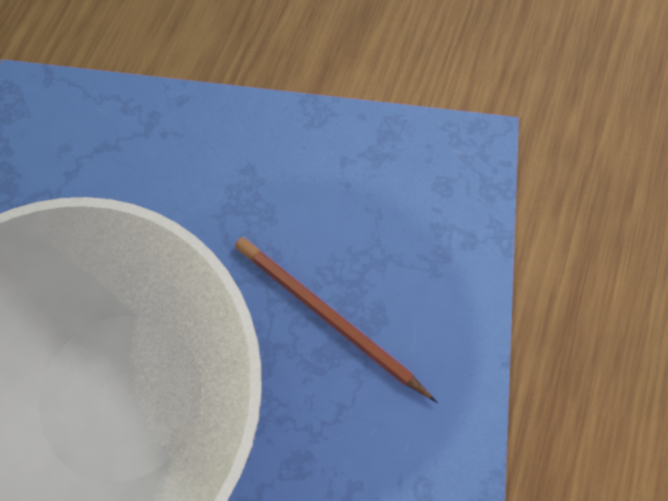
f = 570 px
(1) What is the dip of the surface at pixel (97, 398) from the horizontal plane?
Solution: 0 deg
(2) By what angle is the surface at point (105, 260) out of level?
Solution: 60 deg
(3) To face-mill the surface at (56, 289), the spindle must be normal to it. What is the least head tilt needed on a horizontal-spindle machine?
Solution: 33 deg
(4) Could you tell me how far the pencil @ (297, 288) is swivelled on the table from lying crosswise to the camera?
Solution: 39 deg
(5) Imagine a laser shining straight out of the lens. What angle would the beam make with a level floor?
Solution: 74 deg
